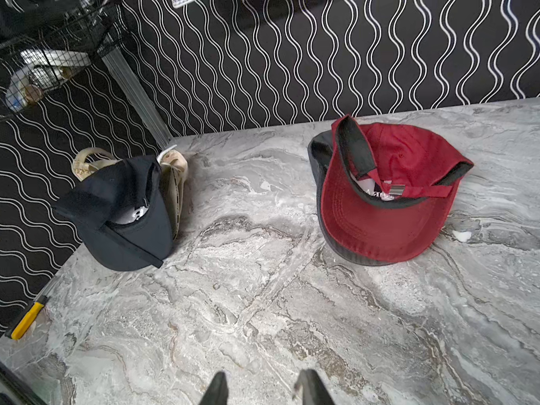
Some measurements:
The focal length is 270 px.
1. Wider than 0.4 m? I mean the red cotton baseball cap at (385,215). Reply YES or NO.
NO
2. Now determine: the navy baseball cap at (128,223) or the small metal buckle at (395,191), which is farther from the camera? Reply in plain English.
Of the two, the navy baseball cap at (128,223) and the small metal buckle at (395,191), the farther is the navy baseball cap.
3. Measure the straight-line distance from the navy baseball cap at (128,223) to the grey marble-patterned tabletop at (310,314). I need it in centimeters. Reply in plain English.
The distance from the navy baseball cap at (128,223) to the grey marble-patterned tabletop at (310,314) is 38.9 cm.
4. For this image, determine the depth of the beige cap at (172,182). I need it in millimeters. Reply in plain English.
The camera is separated from the beige cap at (172,182) by 581 mm.
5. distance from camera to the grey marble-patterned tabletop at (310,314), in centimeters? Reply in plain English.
The estimated depth of the grey marble-patterned tabletop at (310,314) from the camera is 37.3 cm.
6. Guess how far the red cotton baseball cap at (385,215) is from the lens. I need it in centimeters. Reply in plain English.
The z-distance from the camera to the red cotton baseball cap at (385,215) is 40.0 cm.
